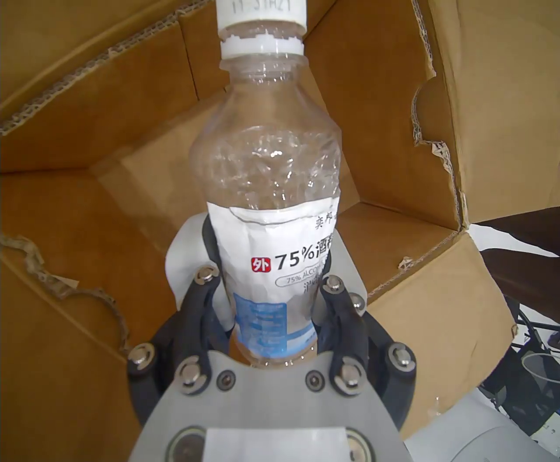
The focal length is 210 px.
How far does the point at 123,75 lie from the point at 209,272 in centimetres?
11.9

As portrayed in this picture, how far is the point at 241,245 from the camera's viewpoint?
8.7 centimetres

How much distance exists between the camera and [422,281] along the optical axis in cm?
18.2

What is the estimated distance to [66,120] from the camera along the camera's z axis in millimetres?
114

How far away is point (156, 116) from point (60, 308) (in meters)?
0.174

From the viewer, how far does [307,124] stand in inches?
2.88

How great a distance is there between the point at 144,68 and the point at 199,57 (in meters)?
0.045

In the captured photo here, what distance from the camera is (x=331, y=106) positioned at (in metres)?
0.266

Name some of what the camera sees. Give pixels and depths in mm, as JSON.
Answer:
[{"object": "white cap", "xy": [261, 18], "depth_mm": 60}, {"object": "bottle", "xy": [267, 175], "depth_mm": 73}, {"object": "white label", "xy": [271, 263], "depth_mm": 88}]

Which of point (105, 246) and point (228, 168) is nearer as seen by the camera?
point (228, 168)

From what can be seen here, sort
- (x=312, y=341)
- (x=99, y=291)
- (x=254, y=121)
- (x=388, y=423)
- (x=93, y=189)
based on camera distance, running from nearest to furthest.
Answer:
(x=388, y=423), (x=254, y=121), (x=312, y=341), (x=99, y=291), (x=93, y=189)

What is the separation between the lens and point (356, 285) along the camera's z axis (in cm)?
9.6

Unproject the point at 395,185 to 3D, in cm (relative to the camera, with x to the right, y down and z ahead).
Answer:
(14.5, -5.5, 24.1)

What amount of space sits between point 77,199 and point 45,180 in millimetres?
29

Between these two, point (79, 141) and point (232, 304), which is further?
point (79, 141)

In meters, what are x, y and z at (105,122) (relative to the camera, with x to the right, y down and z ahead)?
(-0.122, -0.081, 0.145)

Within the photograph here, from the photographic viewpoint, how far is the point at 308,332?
11.7cm

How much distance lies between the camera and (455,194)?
0.589ft
